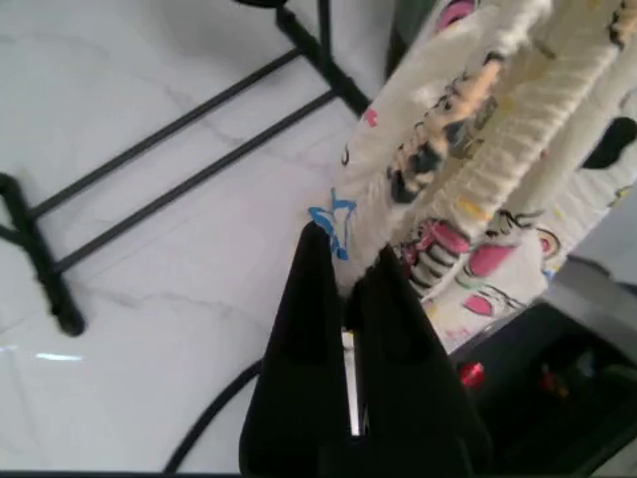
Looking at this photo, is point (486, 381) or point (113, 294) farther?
point (113, 294)

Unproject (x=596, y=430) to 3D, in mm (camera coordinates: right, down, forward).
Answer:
(186, 129, 296)

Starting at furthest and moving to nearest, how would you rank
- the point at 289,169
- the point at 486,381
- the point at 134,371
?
the point at 289,169 → the point at 134,371 → the point at 486,381

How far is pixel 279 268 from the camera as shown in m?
0.815

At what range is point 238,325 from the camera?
78.2cm

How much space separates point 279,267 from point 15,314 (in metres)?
0.516

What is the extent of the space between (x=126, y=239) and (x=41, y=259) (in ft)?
0.524

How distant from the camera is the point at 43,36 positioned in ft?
3.385

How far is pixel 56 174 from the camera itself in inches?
35.63

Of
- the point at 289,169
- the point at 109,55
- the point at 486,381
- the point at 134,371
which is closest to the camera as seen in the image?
the point at 486,381

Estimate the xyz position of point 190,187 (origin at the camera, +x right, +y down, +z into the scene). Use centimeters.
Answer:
(-26.2, -10.4, 87.8)

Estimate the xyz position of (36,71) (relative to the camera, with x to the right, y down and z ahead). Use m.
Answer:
(-0.671, -0.400, 0.999)

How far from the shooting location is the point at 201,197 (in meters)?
0.872

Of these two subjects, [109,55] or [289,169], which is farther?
[109,55]

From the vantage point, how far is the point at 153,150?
0.914m

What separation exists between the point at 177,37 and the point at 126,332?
0.689m

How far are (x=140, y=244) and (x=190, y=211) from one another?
0.386 ft

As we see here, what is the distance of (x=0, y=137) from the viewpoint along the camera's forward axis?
3.092 ft

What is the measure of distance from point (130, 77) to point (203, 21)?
0.221 metres

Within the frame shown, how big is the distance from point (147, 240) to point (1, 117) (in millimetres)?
495

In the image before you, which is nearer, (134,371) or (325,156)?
(134,371)

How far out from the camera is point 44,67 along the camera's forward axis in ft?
3.288

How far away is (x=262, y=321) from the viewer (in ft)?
2.571
